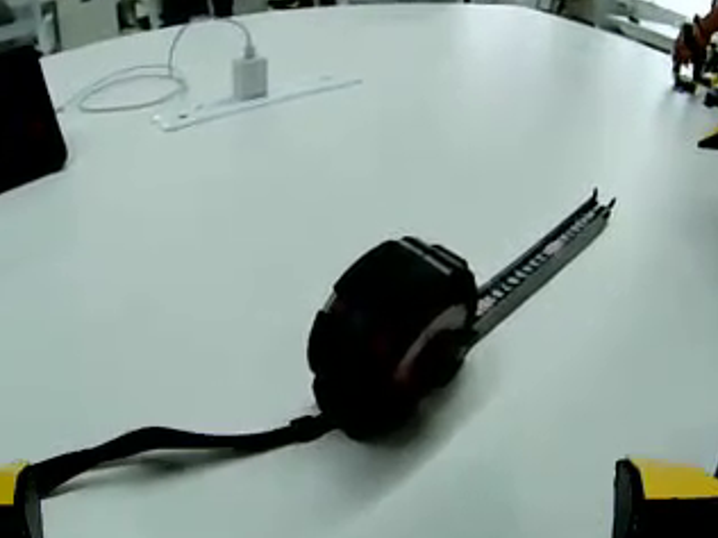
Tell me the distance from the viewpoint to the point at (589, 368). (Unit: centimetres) It's about 27.2 cm away.
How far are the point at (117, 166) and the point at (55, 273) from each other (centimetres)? I get 16.3 cm.
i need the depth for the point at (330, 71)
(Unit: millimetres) I'd say 696 mm.
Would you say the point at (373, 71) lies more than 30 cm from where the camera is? Yes.
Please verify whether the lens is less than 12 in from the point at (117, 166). No.
